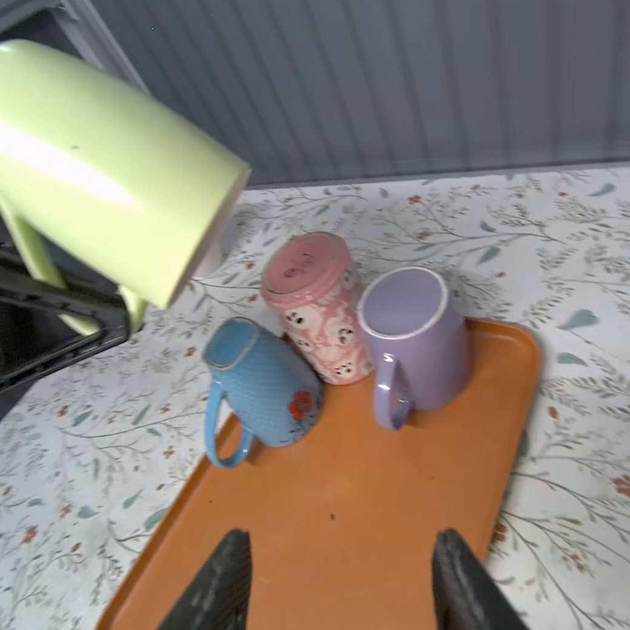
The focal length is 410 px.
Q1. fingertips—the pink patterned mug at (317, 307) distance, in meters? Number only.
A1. 0.247

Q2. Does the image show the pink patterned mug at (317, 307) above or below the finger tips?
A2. above

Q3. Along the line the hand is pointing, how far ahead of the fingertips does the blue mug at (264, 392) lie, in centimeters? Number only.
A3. 22.2

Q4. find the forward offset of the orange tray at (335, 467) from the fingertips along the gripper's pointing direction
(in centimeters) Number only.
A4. 20.0

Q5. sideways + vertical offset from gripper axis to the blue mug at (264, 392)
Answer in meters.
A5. 0.063 left and 0.120 down

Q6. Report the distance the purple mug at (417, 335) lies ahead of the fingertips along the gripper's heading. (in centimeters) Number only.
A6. 19.9

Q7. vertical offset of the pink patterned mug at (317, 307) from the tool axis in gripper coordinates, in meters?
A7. 0.055 down

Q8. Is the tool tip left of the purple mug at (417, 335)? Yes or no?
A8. yes

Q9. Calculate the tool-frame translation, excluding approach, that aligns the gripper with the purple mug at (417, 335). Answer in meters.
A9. 0.057 right and 0.057 down

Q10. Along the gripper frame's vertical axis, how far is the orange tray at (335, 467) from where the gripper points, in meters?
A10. 0.180 down

